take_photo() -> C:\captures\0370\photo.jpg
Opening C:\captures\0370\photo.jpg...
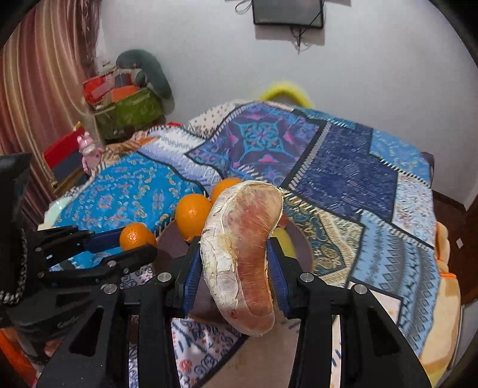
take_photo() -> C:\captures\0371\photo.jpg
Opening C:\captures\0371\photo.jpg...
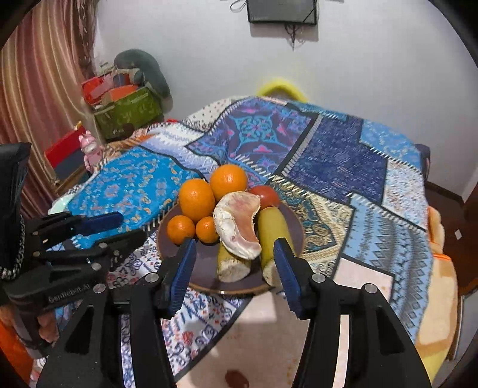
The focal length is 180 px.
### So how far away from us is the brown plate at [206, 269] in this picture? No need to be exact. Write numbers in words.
eight inches

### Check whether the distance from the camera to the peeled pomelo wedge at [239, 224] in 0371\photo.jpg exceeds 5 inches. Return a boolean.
true

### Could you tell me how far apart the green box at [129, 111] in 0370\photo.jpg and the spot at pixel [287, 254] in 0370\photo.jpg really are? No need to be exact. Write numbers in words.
fifty-five inches

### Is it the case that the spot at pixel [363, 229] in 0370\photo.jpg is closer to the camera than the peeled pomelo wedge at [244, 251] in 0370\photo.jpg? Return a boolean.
false

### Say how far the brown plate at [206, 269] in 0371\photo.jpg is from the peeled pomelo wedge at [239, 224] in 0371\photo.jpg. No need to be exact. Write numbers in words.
three inches

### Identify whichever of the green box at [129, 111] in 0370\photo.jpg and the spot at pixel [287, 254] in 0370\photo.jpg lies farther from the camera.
the green box at [129, 111] in 0370\photo.jpg

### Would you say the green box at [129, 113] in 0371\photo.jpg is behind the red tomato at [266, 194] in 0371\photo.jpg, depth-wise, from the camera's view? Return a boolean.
true

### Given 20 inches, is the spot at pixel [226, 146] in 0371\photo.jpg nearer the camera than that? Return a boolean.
true

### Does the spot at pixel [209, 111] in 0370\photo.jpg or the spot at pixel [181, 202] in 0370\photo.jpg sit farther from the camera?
the spot at pixel [209, 111] in 0370\photo.jpg

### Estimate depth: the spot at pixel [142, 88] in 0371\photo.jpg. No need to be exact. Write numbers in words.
forty-five inches

